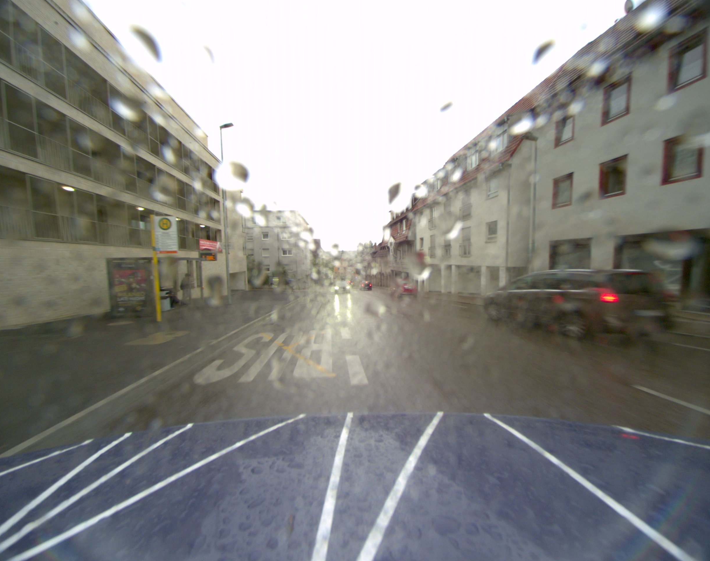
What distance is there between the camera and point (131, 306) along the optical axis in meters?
10.5

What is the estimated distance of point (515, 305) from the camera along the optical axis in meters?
7.84

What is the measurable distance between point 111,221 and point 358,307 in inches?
585

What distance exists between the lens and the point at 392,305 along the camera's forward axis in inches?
593

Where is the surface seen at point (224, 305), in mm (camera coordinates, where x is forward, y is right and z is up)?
(15665, -7753, -1497)

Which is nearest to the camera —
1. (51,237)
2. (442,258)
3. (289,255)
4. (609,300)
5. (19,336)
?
(609,300)

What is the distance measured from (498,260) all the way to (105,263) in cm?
2099

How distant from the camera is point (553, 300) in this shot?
6562 millimetres

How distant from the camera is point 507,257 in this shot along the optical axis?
15.4 meters

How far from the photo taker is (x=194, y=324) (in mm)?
9431

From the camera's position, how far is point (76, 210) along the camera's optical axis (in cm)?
1105

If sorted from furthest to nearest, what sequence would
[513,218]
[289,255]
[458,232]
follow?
[289,255], [458,232], [513,218]

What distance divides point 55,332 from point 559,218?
64.2 ft

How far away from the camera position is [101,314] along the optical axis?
12.1m

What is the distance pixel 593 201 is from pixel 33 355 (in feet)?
58.0

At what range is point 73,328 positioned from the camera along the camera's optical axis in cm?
879

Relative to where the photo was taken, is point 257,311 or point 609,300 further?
point 257,311

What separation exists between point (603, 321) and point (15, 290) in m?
16.7

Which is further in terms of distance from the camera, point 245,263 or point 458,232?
point 245,263

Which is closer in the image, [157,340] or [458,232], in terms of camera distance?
[157,340]

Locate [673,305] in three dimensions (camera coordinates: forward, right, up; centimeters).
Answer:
(463, 544, -43)

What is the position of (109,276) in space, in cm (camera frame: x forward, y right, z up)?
(1268, -1186, 17)

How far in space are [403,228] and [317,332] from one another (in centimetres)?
2865
